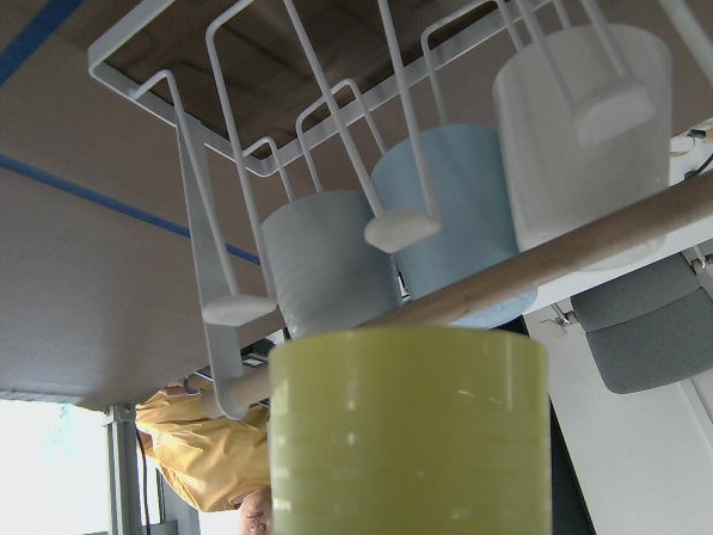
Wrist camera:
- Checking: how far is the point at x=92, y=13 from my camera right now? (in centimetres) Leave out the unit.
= 25.4
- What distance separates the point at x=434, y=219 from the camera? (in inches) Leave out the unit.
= 6.9
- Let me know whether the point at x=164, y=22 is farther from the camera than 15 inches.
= no
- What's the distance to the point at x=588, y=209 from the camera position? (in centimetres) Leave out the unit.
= 20.2
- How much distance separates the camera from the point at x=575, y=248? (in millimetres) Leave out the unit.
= 182
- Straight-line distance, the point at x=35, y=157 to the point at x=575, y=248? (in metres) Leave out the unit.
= 0.302
